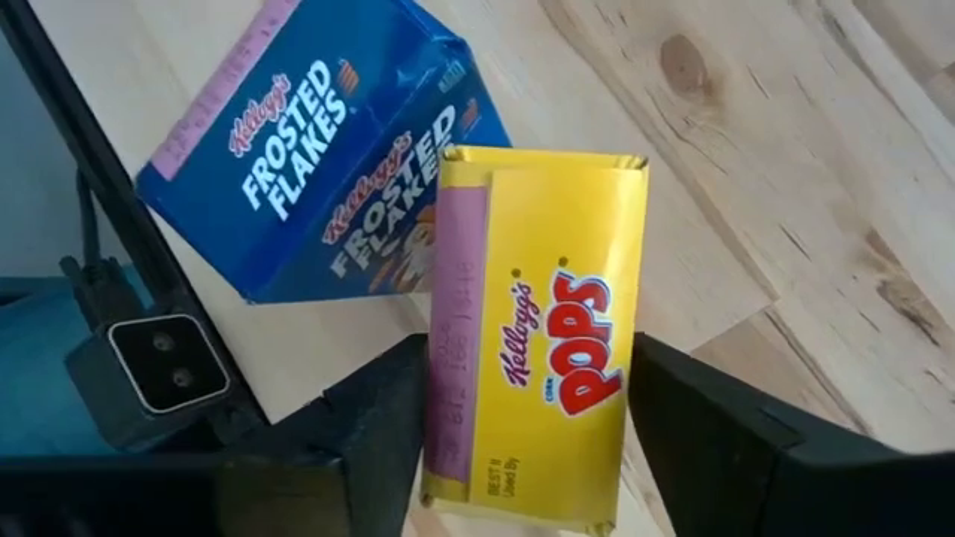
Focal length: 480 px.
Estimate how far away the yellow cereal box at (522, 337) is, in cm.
8.8
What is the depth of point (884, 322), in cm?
19.0
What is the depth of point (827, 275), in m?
0.19
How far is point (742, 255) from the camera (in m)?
0.20
